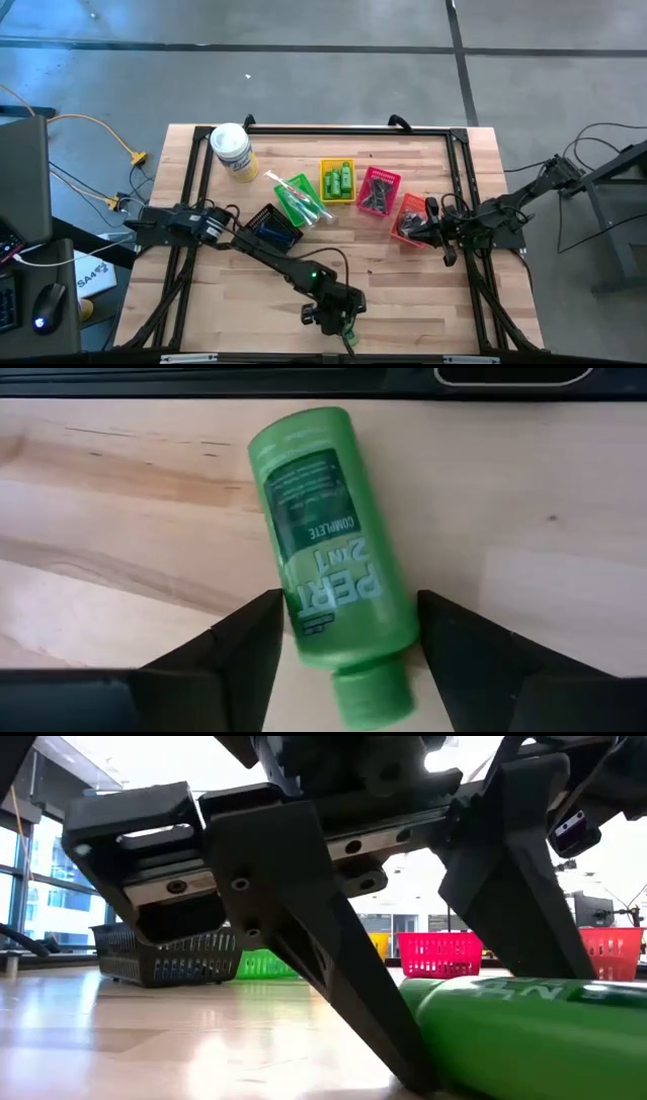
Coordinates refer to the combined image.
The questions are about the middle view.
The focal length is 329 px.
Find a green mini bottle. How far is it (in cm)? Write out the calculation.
Location: (329, 541)
Edges: (283, 584), (394, 555)
Apparent size = sqrt((394 - 283)^2 + (584 - 555)^2) = 115 px
Physical size: about 3.3 cm
Distance from the camera = focal length * physical size / apparent size = 329 * 3.3 / 115 = 9.4 cm
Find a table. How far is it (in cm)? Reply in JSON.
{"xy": [547, 499], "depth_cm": 9.6}
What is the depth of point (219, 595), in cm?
12.4
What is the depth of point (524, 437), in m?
0.10
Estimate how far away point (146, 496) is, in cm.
14.4
